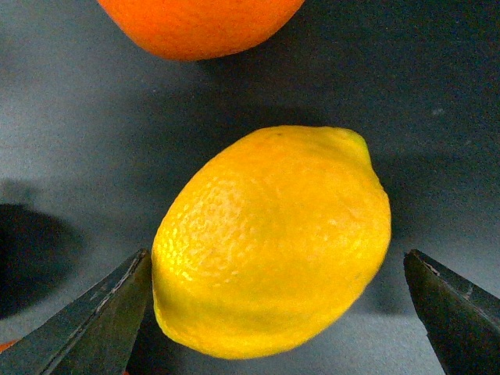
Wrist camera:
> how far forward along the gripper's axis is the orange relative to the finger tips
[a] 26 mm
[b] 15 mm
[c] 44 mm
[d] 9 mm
[a] 26 mm
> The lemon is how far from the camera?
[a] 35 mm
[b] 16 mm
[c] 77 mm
[c] 77 mm
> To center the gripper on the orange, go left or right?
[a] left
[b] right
[a] left
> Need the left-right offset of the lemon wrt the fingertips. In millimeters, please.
left: 2 mm
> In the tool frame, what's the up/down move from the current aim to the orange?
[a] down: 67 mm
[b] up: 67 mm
[b] up: 67 mm
